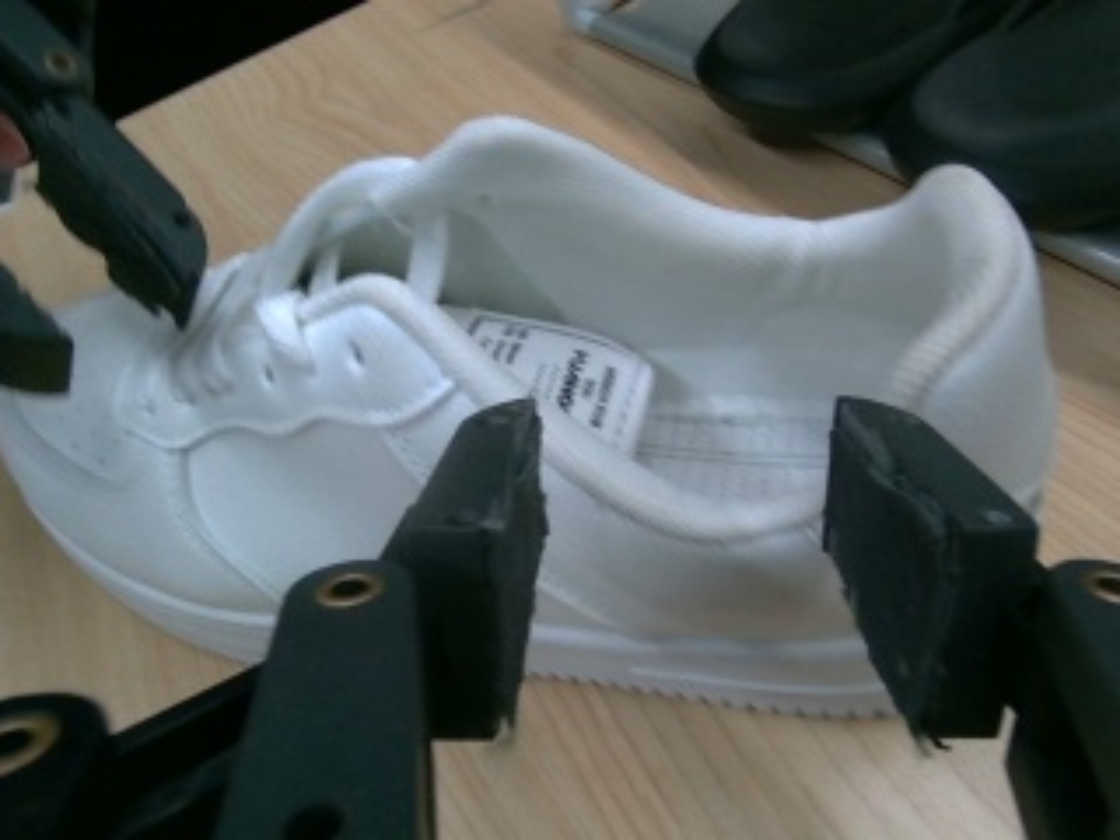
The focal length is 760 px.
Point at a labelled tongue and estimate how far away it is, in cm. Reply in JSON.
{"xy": [582, 372], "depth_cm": 16.8}
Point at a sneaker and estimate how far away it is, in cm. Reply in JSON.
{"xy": [488, 271], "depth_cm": 17.1}
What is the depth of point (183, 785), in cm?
5.9
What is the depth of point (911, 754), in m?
0.160
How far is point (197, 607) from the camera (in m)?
0.184
